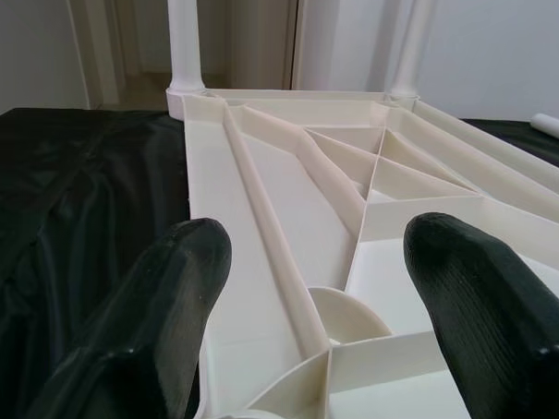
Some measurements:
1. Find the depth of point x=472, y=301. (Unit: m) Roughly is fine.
Around 0.07 m.
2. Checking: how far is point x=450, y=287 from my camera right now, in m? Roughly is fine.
Around 0.08 m.
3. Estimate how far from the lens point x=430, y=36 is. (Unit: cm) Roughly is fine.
Around 59 cm.
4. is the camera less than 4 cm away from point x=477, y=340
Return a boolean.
False
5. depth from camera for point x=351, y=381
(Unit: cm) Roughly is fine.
Around 14 cm.
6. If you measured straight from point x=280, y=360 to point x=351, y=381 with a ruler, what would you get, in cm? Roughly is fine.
Around 3 cm.
